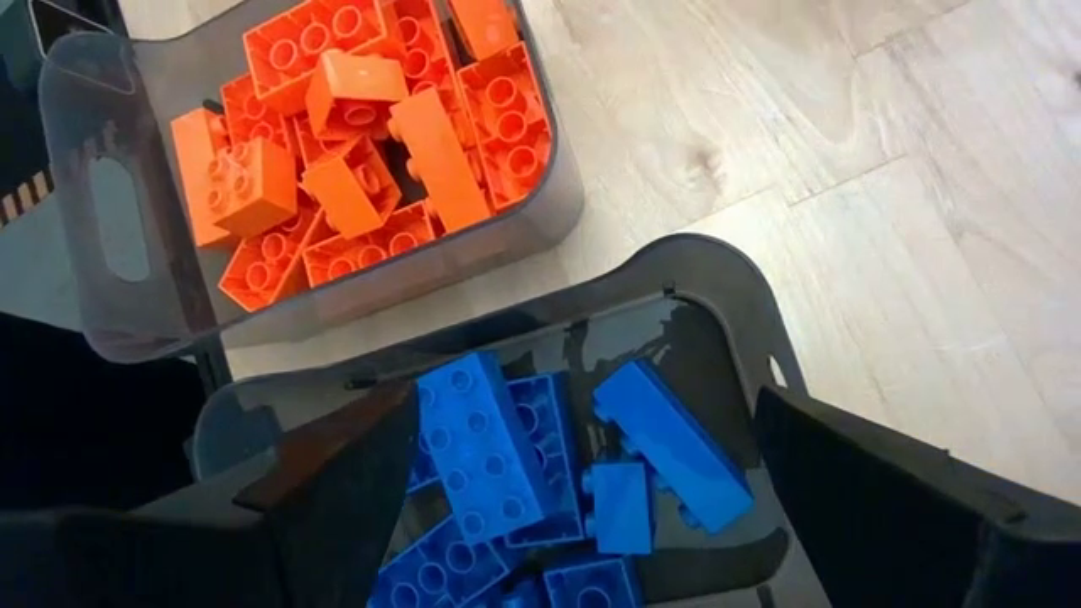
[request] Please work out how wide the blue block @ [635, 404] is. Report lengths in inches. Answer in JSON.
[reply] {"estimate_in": 0.9}
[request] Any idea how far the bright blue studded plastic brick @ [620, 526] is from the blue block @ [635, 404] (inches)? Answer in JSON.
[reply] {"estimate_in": 1.8}
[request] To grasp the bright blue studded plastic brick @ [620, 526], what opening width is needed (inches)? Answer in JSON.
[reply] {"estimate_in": 0.8}
